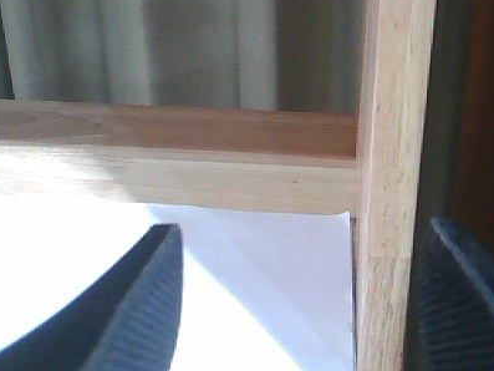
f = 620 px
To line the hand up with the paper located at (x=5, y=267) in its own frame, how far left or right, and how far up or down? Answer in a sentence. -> To center the paper located at (x=5, y=267) on the tool axis, the gripper moves 16.5 cm to the left and 13.7 cm down.
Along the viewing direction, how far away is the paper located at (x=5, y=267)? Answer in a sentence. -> The paper located at (x=5, y=267) sits about 35.3 cm away.
